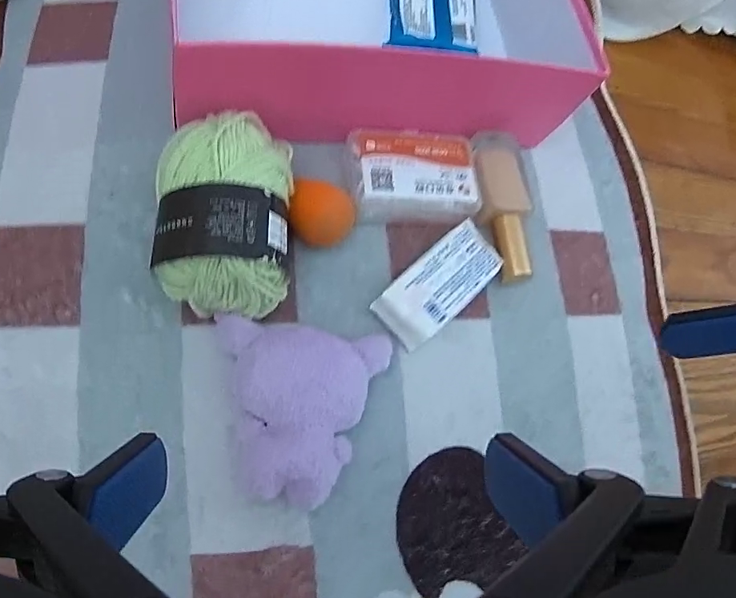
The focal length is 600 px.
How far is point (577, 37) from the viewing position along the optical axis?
0.388 metres

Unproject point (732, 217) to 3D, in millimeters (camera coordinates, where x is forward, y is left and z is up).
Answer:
(525, -373, 83)

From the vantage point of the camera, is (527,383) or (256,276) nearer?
(256,276)

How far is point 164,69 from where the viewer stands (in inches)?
15.71

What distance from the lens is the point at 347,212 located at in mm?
370

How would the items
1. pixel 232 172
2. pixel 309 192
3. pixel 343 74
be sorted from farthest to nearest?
pixel 309 192 > pixel 343 74 > pixel 232 172

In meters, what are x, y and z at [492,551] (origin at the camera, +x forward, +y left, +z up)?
(0.356, -0.082, -0.161)

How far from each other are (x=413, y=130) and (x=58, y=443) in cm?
30.7

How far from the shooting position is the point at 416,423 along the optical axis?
1.209 ft

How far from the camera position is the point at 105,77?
1.263 ft

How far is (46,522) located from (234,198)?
0.245 metres

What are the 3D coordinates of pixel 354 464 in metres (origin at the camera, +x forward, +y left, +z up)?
(0.350, 0.007, -0.099)

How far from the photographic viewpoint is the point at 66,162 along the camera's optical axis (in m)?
0.358

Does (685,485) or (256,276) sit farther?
(685,485)

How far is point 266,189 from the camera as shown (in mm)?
316

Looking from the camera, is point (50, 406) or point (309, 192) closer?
point (50, 406)

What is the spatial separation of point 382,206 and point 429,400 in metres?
0.127

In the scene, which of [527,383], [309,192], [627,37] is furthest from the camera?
[627,37]

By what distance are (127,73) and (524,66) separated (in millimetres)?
277

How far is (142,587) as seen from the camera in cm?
6.4

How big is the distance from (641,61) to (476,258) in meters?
0.360

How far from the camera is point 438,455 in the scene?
14.38 inches

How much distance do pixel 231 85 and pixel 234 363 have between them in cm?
16.4
